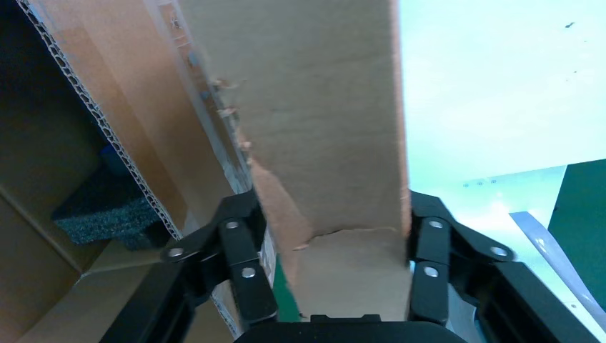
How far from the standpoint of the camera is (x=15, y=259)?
1.132 feet

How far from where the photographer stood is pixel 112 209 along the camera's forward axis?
36.5 cm

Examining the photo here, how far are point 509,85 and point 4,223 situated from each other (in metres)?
0.569

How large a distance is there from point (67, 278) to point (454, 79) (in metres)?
0.530

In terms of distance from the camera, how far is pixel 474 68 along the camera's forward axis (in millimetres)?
325

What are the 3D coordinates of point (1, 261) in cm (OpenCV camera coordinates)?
(-32.5, 9.3, 33.2)

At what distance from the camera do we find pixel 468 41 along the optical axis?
0.310 meters

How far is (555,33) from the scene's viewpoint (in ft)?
0.991

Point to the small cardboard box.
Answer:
[328,142]

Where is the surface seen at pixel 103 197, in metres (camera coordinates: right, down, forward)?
(-0.253, 0.028, 0.390)

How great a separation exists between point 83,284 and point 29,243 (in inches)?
3.30

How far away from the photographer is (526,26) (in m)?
0.300

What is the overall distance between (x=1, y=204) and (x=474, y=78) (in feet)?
1.739

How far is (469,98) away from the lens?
0.342 m

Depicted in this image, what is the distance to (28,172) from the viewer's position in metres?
0.363
